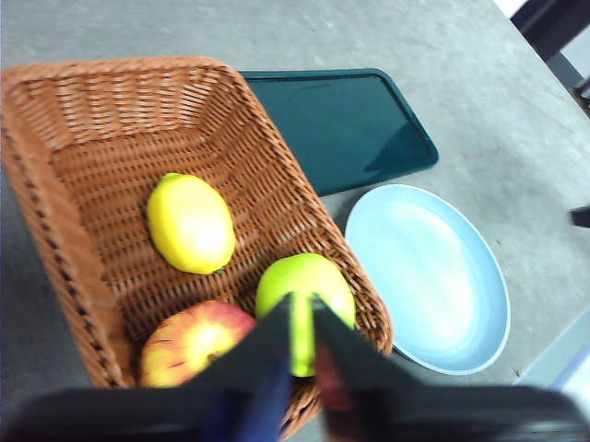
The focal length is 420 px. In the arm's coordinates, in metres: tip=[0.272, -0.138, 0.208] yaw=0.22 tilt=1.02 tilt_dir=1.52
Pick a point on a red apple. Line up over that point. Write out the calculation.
Red apple: pixel (192, 340)
Where the gripper would land: (186, 413)
Gap right in the image ≈ -0.015 m
Gap up in the image ≈ 0.023 m
Image right, in the arm's axes = (cos(yaw), sin(yaw)) = (cos(0.22), sin(0.22)) = (0.976, 0.218)
Image up, in the arm's axes = (-sin(yaw), cos(yaw)) = (-0.218, 0.976)
Move = gap right × image right + gap up × image up = -0.015 × (0.976, 0.218) + 0.023 × (-0.218, 0.976) = (-0.020, 0.019) m
New position = tip + move = (0.272, -0.138) + (-0.020, 0.019) = (0.252, -0.119) m
Length of the move = √((-0.020)² + 0.019²) = 0.028 m
Lined up before the move (within 0.02 m)? 0.028 ≥ 0.02, so no
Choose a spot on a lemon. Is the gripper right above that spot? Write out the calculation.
Lemon: pixel (190, 224)
Where the gripper would land: (186, 413)
Gap right in the image ≈ -0.026 m
Gap up in the image ≈ 0.104 m
Image right, in the arm's axes = (cos(yaw), sin(yaw)) = (cos(0.22), sin(0.22)) = (0.976, 0.218)
Image up, in the arm's axes = (-sin(yaw), cos(yaw)) = (-0.218, 0.976)
Move = gap right × image right + gap up × image up = -0.026 × (0.976, 0.218) + 0.104 × (-0.218, 0.976) = (-0.048, 0.096) m
New position = tip + move = (0.272, -0.138) + (-0.048, 0.096) = (0.224, -0.042) m
Length of the move = √((-0.048)² + 0.096²) = 0.107 m
Lined up (within 0.02 m)? 0.107 ≥ 0.02, so no
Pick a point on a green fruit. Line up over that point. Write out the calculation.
Green fruit: pixel (306, 281)
Where the gripper would land: (186, 413)
Gap right in the image ≈ 0.054 m
Gap up in the image ≈ 0.073 m
Image right, in the arm's axes = (cos(yaw), sin(yaw)) = (cos(0.22), sin(0.22)) = (0.976, 0.218)
Image up, in the arm's axes = (-sin(yaw), cos(yaw)) = (-0.218, 0.976)
Move = gap right × image right + gap up × image up = 0.054 × (0.976, 0.218) + 0.073 × (-0.218, 0.976) = (0.037, 0.083) m
New position = tip + move = (0.272, -0.138) + (0.037, 0.083) = (0.309, -0.055) m
Length of the move = √(0.037² + 0.083²) = 0.091 m
Lined up before the move (within 0.02 m)? 0.091 ≥ 0.02, so no
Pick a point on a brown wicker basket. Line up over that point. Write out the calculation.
Brown wicker basket: pixel (88, 110)
Where the gripper would land: (186, 413)
Gap right in the image ≈ -0.114 m
Gap up in the image ≈ 0.202 m
Image right, in the arm's axes = (cos(yaw), sin(yaw)) = (cos(0.22), sin(0.22)) = (0.976, 0.218)
Image up, in the arm's axes = (-sin(yaw), cos(yaw)) = (-0.218, 0.976)
Move = gap right × image right + gap up × image up = -0.114 × (0.976, 0.218) + 0.202 × (-0.218, 0.976) = (-0.155, 0.172) m
New position = tip + move = (0.272, -0.138) + (-0.155, 0.172) = (0.117, 0.034) m
Length of the move = √((-0.155)² + 0.172²) = 0.232 m
Lined up before the move (within 0.02 m)? 0.232 ≥ 0.02, so no
